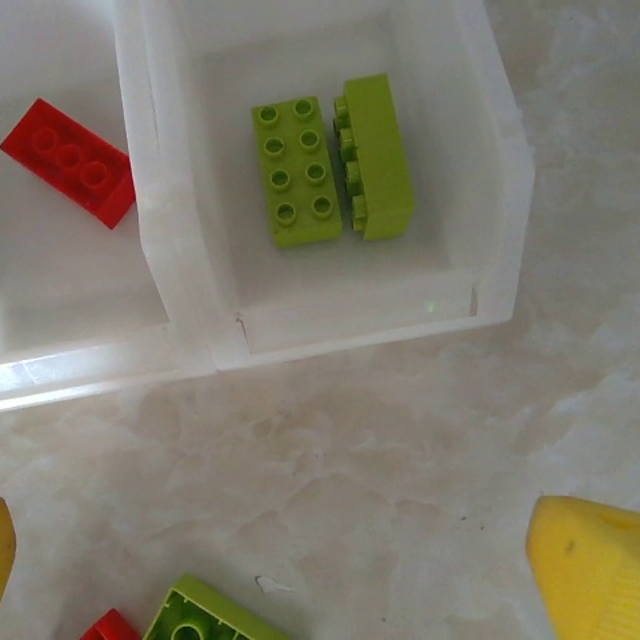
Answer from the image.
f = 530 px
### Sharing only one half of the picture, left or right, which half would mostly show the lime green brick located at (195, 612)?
Left.

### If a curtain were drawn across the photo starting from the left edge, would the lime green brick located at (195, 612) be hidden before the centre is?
Yes.

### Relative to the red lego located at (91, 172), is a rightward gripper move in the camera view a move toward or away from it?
Away from.

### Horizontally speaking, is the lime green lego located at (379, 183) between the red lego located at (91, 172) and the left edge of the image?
No.

